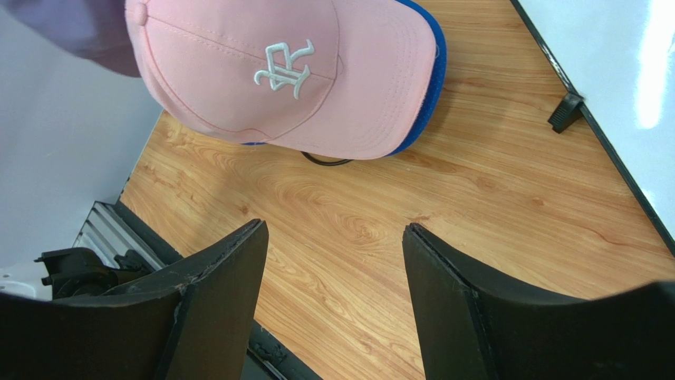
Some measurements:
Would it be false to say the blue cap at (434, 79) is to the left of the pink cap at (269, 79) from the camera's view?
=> yes
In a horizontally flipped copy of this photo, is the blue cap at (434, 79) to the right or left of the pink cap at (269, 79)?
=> left
